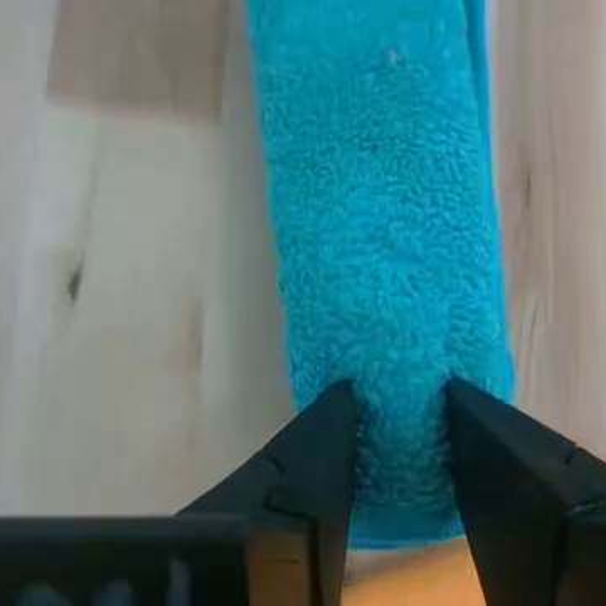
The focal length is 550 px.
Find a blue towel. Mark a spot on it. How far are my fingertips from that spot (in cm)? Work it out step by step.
Where the fingertips would meet: at (396, 398), depth ~ 10.9 cm
Blue towel: at (367, 64), depth ~ 11.9 cm
Forward = object depth - fingertip depth = 11.9 - 10.9 = 1.0 cm
Right of the fingertips ~ -0.5 cm
Down from the fingertips ~ -7.1 cm
Total distance = sqrt(forward**2 + right**2 + down**2) = sqrt(1.0**2 + (-0.5)**2 + (-7.1)**2) = 7.2 cm
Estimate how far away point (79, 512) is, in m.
0.136
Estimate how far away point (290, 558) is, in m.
0.046
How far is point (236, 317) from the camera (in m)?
0.151
